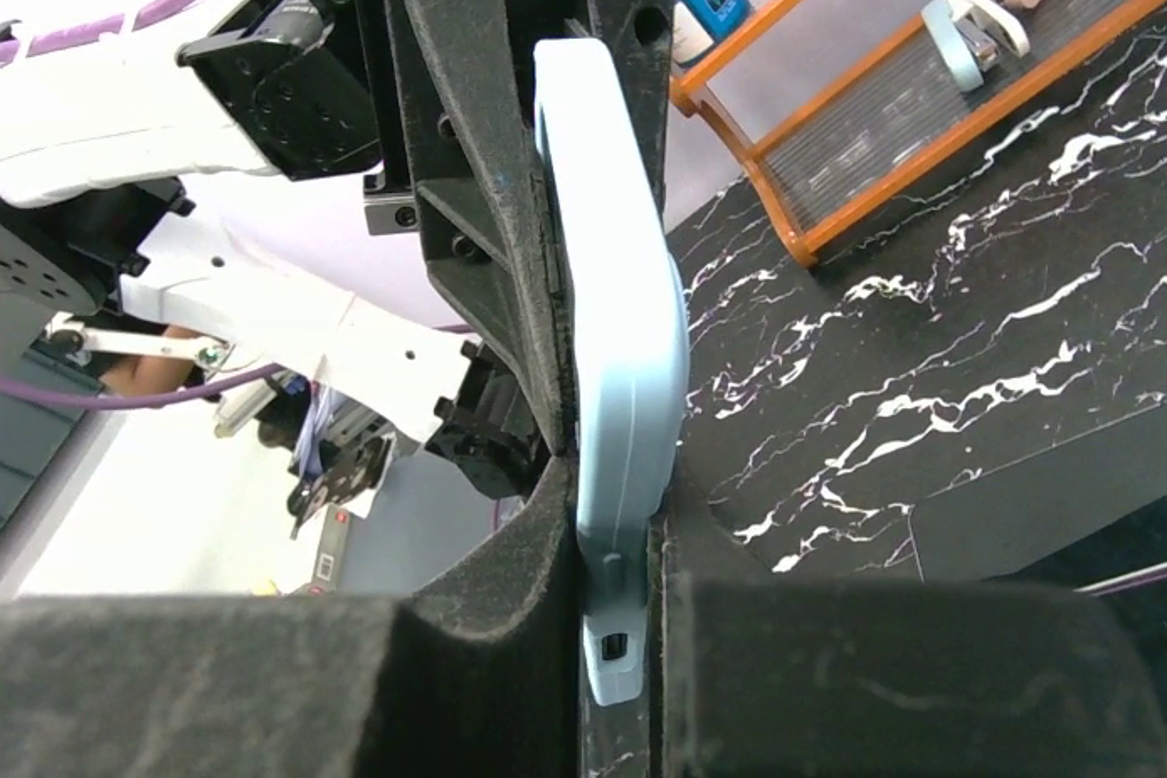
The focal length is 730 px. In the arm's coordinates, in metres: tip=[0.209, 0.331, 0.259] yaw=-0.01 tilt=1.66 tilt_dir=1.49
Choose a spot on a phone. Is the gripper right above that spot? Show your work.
Phone: pixel (1152, 496)
Where the gripper would land: (627, 468)
Offset right in the image ≈ 0.086 m
Offset up in the image ≈ 0.091 m (measured in the arm's xy plane; from this camera angle, the point appears below the landing spot)
Image right, in the arm's axes = (cos(yaw), sin(yaw)) = (cos(-0.01), sin(-0.01)) = (1.000, -0.010)
Image up, in the arm's axes = (-sin(yaw), cos(yaw)) = (0.010, 1.000)
Move = offset right * image right + offset up * image up = 0.086 * (1.000, -0.010) + 0.091 * (0.010, 1.000) = (0.087, 0.090) m
New position = tip + move = (0.209, 0.331) + (0.087, 0.090) = (0.296, 0.421) m
Distance to move = sqrt(0.087^2 + 0.090^2) = 0.125 m
Lined up (within 0.02 m)? 0.125 >= 0.02, so no
